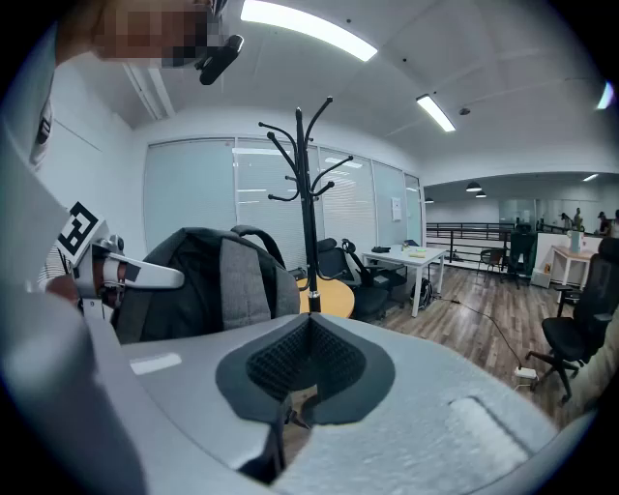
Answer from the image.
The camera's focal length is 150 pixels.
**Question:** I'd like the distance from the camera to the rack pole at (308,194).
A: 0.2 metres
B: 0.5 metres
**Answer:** B

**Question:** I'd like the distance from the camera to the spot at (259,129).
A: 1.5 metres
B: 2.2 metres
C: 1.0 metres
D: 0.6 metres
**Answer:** A

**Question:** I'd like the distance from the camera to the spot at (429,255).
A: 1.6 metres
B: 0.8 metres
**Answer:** A

